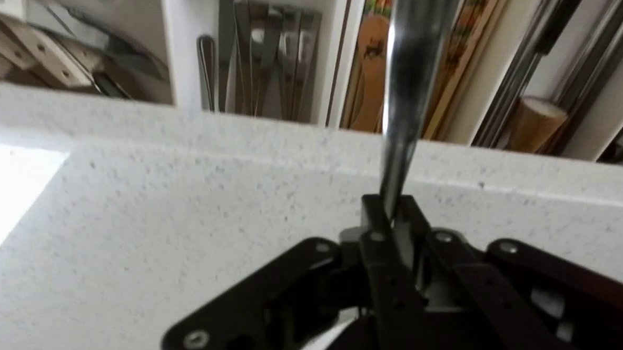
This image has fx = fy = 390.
Seen from the camera, the spot at (280, 38) lies further off than the spot at (303, 232) by about 0.093 metres.
The distance from the camera to the spot at (119, 76) is 0.346 metres.
The estimated depth of the spot at (600, 69) from the camera is 0.316 metres.
